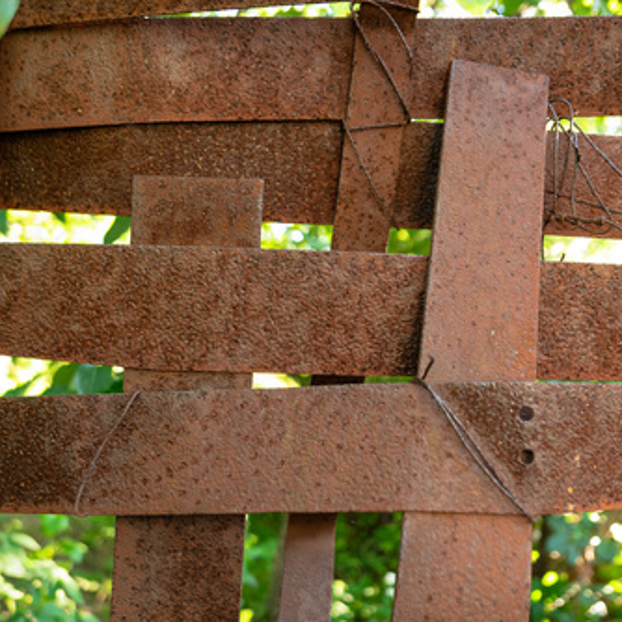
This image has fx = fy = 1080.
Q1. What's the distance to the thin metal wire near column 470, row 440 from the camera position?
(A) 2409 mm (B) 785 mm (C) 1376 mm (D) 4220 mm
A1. B

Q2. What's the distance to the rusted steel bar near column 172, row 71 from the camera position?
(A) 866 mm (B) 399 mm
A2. A

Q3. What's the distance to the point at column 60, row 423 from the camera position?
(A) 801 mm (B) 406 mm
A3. A

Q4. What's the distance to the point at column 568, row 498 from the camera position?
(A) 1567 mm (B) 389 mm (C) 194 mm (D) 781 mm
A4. D

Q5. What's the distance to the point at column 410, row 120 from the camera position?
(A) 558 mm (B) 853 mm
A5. B

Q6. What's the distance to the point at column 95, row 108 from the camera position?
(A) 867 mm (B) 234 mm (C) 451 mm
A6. A

